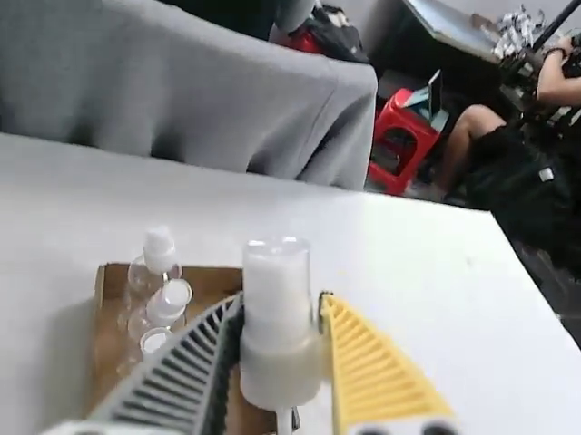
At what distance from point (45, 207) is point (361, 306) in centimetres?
37.4

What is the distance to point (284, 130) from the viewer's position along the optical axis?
542 millimetres

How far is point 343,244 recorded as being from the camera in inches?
22.44

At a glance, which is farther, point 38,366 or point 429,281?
point 429,281

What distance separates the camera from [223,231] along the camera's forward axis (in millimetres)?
505

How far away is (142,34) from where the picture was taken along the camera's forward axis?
0.41 meters

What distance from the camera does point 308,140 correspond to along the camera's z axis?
1.843 feet

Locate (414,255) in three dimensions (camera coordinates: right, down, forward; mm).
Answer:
(184, 53, 612)

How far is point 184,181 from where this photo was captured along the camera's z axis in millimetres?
539

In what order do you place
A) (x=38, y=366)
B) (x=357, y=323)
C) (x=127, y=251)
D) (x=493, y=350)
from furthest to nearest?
1. (x=493, y=350)
2. (x=127, y=251)
3. (x=38, y=366)
4. (x=357, y=323)

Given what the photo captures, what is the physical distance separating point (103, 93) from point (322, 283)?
329 millimetres

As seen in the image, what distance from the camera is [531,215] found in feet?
4.51

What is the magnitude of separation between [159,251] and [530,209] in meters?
1.40

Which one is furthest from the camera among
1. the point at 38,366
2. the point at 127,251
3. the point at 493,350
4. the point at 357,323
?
the point at 493,350

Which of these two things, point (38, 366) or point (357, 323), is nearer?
point (357, 323)

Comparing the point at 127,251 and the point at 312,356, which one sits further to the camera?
the point at 127,251

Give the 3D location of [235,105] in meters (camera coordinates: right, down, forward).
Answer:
(-0.066, -0.135, 0.487)

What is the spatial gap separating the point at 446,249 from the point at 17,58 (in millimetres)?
606

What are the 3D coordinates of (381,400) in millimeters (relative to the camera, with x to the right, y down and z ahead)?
(18, 36, 83)

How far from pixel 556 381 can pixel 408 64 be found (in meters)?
1.93

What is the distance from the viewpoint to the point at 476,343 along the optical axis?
21.12 inches

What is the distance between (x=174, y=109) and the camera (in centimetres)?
47.6

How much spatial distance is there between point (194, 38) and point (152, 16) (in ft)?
0.14
